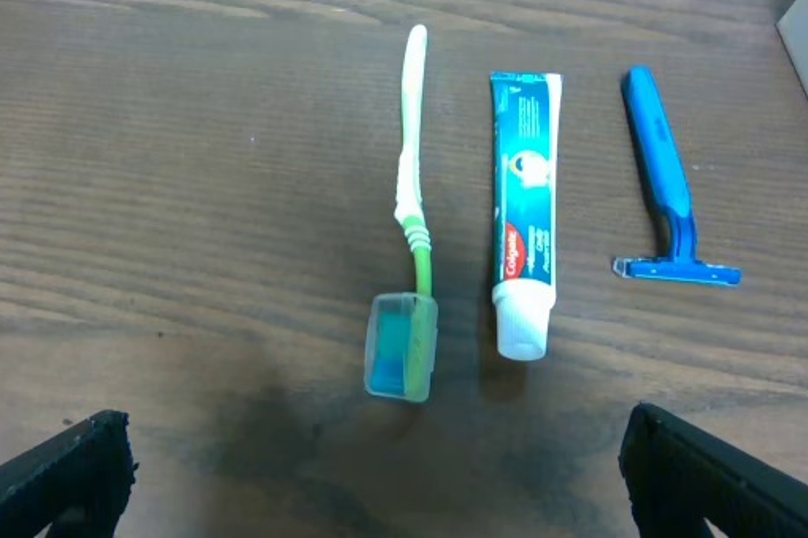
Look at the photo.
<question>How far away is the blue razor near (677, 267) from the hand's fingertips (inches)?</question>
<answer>Looks like 6.2 inches.</answer>
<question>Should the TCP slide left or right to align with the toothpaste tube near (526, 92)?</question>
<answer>Right!</answer>
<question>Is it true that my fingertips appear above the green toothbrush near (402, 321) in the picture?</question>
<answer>No.</answer>
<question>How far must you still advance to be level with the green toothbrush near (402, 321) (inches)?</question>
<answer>The green toothbrush near (402, 321) is 3.2 inches ahead.</answer>
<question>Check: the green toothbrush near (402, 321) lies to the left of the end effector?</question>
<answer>No</answer>
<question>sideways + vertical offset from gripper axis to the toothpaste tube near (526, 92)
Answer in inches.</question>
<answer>To line the gripper up with the toothpaste tube near (526, 92) in its own frame, it should move 2.9 inches right and 1.4 inches up.</answer>
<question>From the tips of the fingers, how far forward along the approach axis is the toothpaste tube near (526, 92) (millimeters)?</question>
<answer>The toothpaste tube near (526, 92): 171 millimeters.</answer>
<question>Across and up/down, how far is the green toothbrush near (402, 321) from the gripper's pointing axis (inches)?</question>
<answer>The gripper should go 0.5 inches right and 1.1 inches down.</answer>
